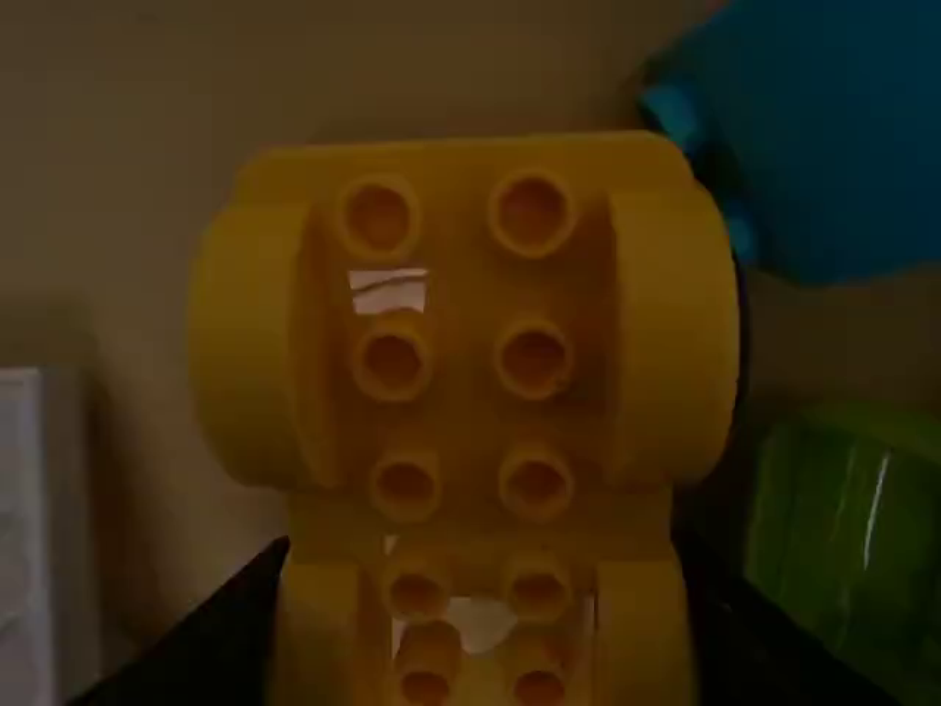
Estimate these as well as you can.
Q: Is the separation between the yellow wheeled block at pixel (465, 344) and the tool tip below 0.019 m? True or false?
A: False
